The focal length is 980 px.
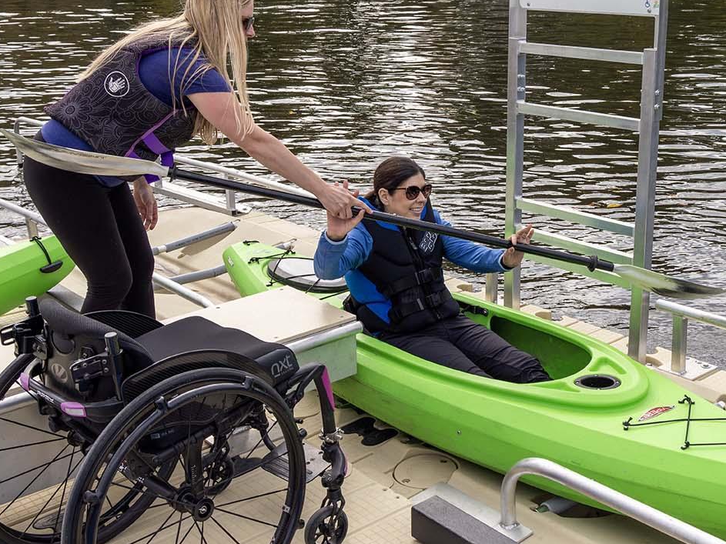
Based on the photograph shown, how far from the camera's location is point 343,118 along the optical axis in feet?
58.9

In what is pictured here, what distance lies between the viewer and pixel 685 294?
4.54m

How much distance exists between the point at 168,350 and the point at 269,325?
2.97 ft

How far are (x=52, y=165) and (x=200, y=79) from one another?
696 mm

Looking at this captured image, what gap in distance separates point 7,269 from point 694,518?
15.3 ft

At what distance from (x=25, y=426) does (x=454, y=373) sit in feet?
6.57

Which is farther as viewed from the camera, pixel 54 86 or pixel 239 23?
pixel 54 86

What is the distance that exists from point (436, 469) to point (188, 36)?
2.45 metres

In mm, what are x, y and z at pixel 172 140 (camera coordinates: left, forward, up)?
(759, 4032, 531)

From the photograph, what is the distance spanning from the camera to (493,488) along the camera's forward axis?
478 centimetres

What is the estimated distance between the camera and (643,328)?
5.38 meters

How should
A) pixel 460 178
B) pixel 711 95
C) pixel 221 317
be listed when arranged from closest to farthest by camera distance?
1. pixel 221 317
2. pixel 460 178
3. pixel 711 95

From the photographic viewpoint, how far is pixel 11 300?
266 inches

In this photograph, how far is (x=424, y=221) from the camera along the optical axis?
476 centimetres

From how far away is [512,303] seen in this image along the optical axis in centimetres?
621

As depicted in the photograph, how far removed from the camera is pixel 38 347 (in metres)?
3.40

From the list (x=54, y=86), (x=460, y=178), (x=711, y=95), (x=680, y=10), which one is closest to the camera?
(x=460, y=178)

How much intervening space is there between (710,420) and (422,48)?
21.1m

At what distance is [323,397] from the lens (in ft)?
12.2

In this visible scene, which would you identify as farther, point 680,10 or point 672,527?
point 680,10

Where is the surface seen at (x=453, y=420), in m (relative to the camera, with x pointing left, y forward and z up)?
(-0.44, 4.75, -0.72)

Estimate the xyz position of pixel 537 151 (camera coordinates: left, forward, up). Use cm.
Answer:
(-269, 1495, 186)

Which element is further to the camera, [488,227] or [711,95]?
[711,95]
